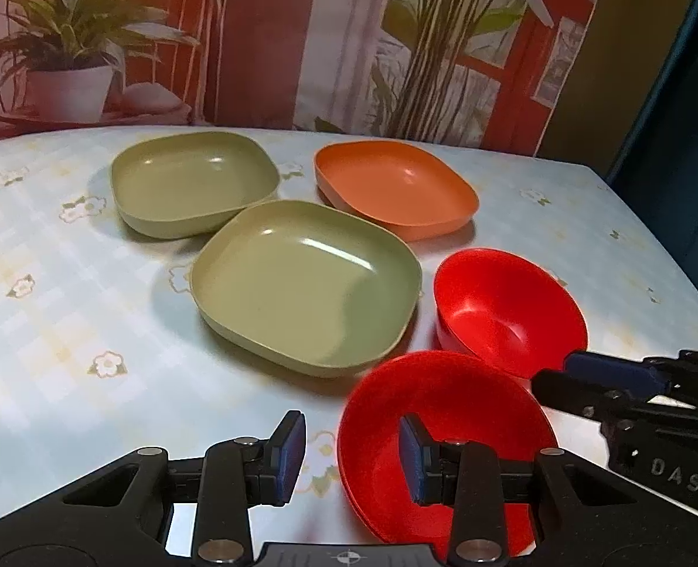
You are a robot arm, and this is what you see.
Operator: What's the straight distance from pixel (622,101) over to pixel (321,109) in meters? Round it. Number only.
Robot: 0.49
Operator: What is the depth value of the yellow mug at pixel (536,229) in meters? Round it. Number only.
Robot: Not in view.
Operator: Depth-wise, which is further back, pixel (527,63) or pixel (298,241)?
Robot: pixel (527,63)
